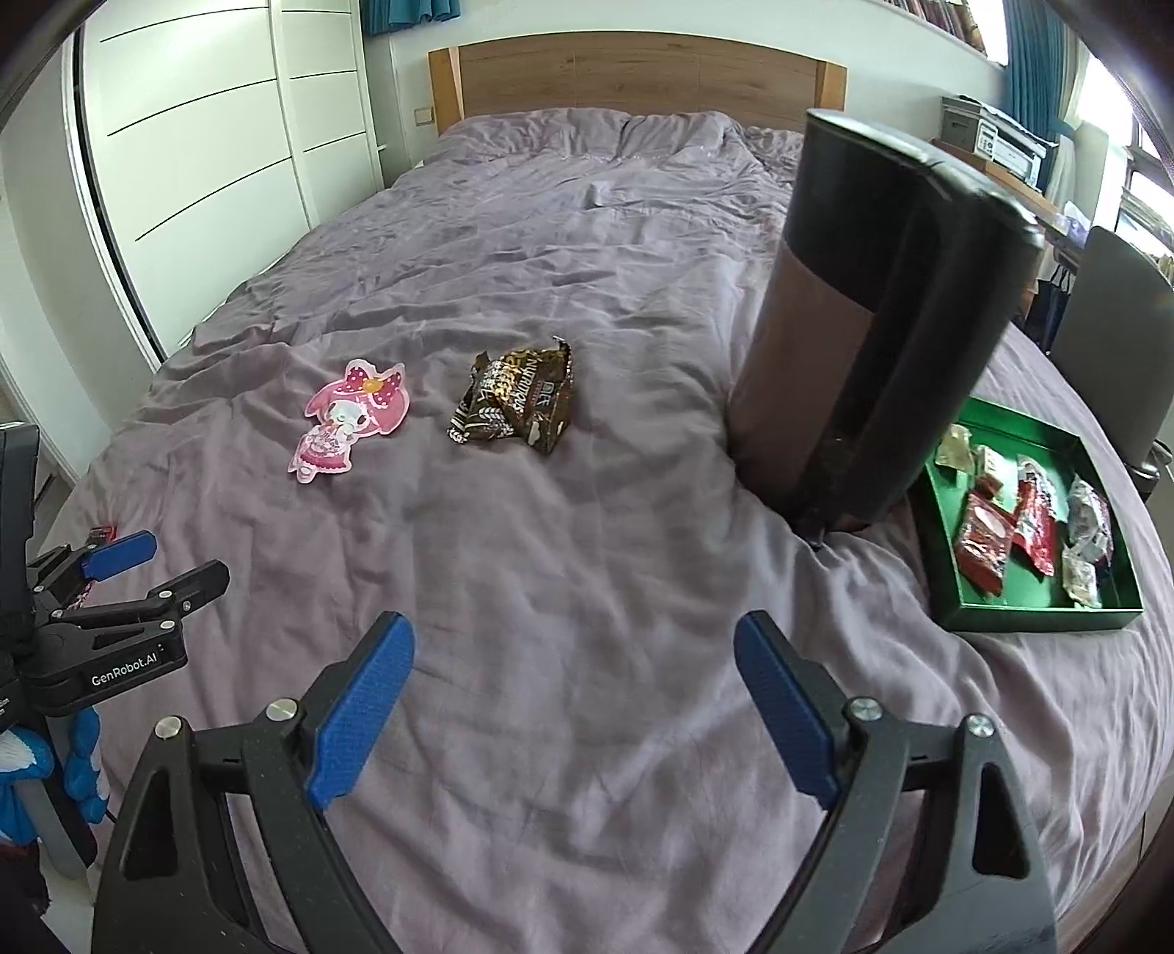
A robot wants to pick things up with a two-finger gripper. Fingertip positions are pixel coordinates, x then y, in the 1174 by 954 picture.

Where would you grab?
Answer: [[455, 404], [578, 382]]

